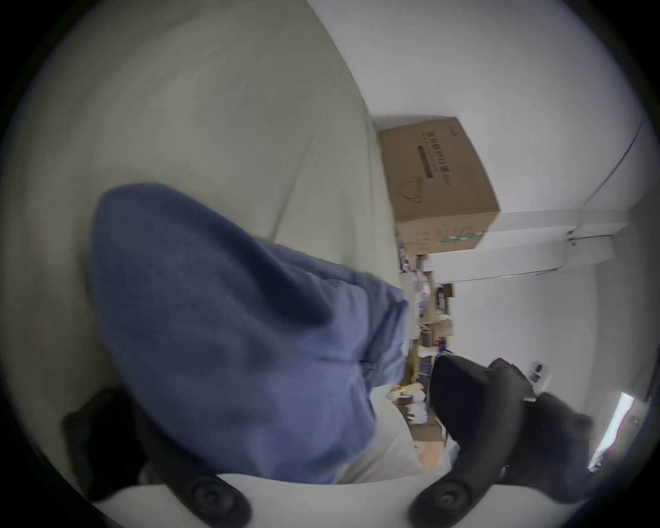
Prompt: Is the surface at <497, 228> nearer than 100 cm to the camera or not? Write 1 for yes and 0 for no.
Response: 0

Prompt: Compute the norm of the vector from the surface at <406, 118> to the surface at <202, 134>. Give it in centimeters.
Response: 117.2

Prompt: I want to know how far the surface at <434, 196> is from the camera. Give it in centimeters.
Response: 78.2

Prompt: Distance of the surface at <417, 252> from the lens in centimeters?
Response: 120.1

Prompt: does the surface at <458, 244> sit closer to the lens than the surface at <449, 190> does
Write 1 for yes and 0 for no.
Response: 0

